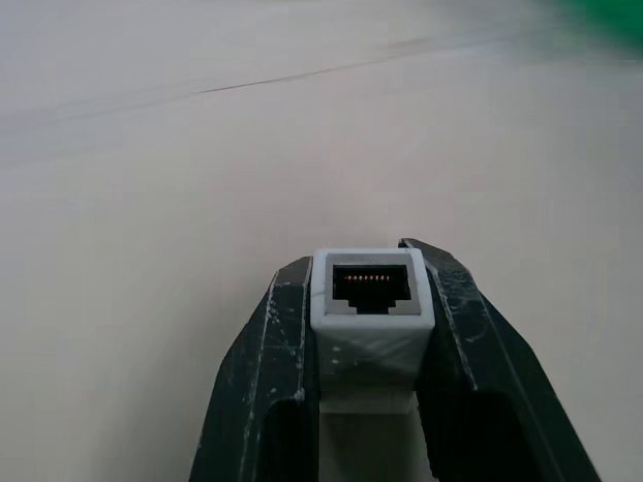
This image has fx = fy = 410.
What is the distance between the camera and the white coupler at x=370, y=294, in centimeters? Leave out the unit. 7.5
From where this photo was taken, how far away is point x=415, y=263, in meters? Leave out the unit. 0.075
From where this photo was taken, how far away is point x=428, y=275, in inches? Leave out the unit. 3.0
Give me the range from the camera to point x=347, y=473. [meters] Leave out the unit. 0.082
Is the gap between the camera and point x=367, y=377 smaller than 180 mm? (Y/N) Y
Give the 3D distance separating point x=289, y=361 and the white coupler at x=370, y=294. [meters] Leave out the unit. 0.021
